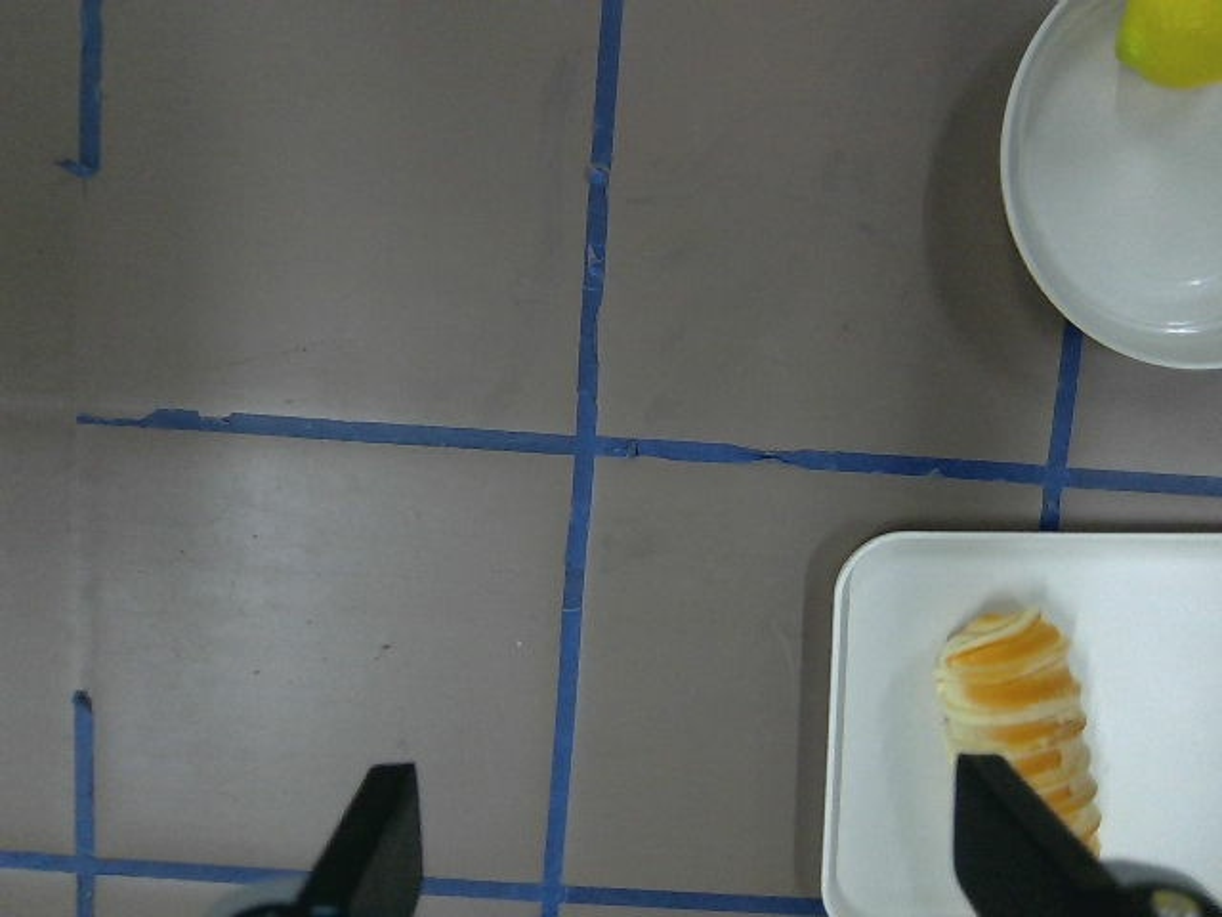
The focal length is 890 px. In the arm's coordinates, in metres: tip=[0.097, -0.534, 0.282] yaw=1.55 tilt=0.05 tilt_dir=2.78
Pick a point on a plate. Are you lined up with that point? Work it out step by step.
Plate: at (1135, 600)
Where the gripper would land: (631, 538)
Offset right in the image ≈ 0.258 m
Offset up in the image ≈ -0.039 m
Image right, in the arm's axes = (cos(yaw), sin(yaw)) = (cos(1.55), sin(1.55)) = (0.021, 1.000)
Image up, in the arm's axes = (-sin(yaw), cos(yaw)) = (-1.000, 0.021)
Move = offset right · image right + offset up · image up = 0.258 · (0.021, 1.000) + (-0.039) · (-1.000, 0.021) = (0.044, 0.257) m
New position = tip + move = (0.097, -0.534) + (0.044, 0.257) = (0.141, -0.277) m
Distance to move = √(0.044² + 0.257²) = 0.261 m
Lined up (within 0.02 m)? 0.261 ≥ 0.02, so no
